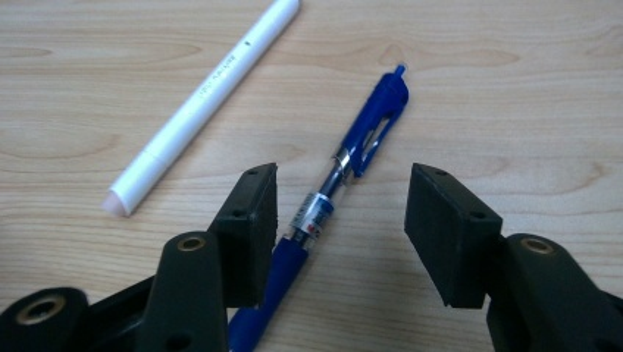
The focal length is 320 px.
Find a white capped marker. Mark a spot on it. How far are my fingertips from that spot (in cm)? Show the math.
Where the fingertips would meet: at (336, 194), depth ≈ 11.2 cm
White capped marker: at (206, 94), depth ≈ 14.7 cm
Ahead = object depth - fingertip depth = 14.7 - 11.2 = 3.5 cm
Right of the fingertips ≈ -5.7 cm
Down from the fingertips ≈ -4.4 cm
Straight-line distance = √(ahead² + right² + down²) = √(3.5² + (-5.7)² + (-4.4)²) = 8.0 cm
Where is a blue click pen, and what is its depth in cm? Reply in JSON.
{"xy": [346, 172], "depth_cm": 12.3}
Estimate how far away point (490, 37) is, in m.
0.157
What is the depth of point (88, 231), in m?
0.135
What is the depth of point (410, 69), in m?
0.154
